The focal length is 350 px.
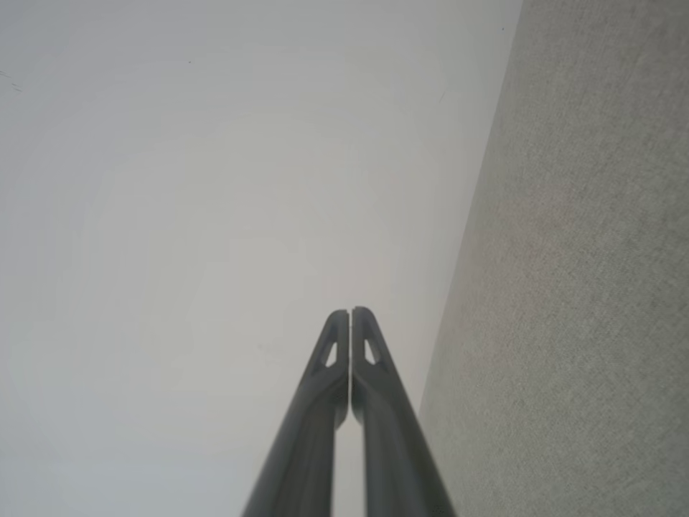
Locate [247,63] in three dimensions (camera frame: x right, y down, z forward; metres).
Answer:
(-0.133, -0.266, 0.477)

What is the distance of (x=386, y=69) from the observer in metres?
0.50

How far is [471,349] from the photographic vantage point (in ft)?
1.22

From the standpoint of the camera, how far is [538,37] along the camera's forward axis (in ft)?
0.85

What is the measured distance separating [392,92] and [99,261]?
54.5 centimetres

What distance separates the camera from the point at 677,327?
140 mm

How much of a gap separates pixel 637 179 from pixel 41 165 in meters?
0.69

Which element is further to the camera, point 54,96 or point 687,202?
point 54,96

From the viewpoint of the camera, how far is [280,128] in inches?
20.07

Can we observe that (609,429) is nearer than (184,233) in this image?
Yes

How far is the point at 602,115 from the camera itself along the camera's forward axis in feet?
0.61

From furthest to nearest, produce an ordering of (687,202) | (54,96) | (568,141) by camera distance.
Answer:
(54,96) > (568,141) > (687,202)

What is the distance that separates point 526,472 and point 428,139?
0.44 meters

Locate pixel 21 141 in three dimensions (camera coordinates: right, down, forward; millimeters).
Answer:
(-463, -169, 488)

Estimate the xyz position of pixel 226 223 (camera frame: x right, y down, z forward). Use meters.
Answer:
(-0.188, -0.056, 0.563)

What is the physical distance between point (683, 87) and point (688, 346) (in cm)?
10.4

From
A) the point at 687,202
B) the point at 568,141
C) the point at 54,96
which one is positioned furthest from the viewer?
the point at 54,96

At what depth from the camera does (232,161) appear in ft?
1.72

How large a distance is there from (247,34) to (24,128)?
0.34 meters

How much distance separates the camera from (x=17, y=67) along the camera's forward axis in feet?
1.46

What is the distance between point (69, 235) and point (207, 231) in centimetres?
22.3

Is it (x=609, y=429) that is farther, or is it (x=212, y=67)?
(x=212, y=67)

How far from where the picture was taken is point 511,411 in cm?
27.4
